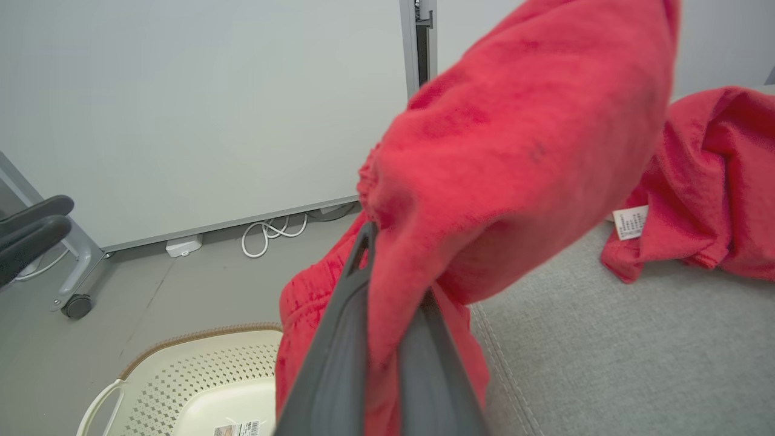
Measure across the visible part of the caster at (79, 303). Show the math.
Real span: about 6.8 cm
Endpoints: (68, 317), (88, 295)
Apparent span = sqrt((88 - 68)^2 + (317 - 295)^2) = 30 px
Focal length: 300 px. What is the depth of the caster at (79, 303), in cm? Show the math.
Distance from the camera = focal length * real span / apparent span = 300 * 6.8 / 30 = 68.0 cm
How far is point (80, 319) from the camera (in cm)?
72.3
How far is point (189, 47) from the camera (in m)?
0.573
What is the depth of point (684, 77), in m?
0.750
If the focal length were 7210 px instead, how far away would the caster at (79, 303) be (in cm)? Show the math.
Distance from the camera = focal length * real span / apparent span = 7210 * 6.8 / 30 = 1634.3 cm
